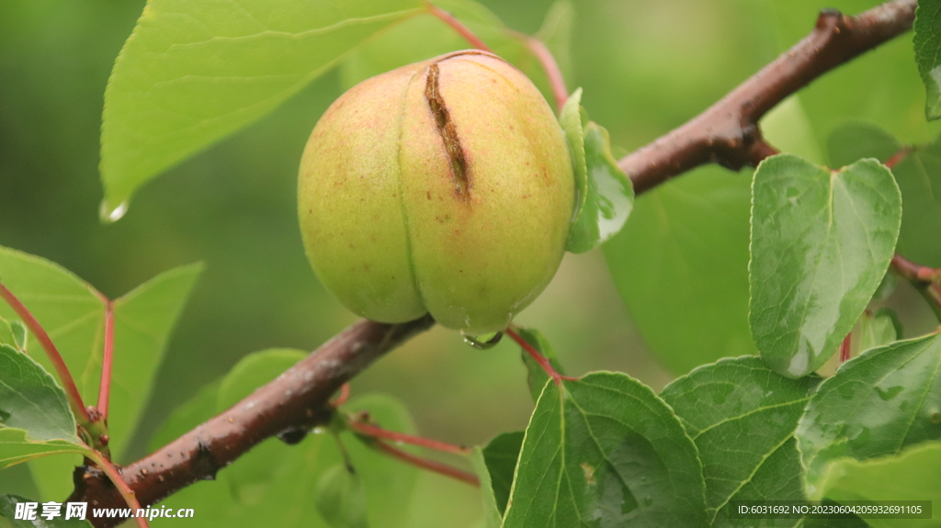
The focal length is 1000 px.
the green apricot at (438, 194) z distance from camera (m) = 0.140
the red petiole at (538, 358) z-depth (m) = 0.161
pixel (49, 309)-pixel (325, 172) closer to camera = pixel (325, 172)
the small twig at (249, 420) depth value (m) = 0.172
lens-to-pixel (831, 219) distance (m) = 0.153
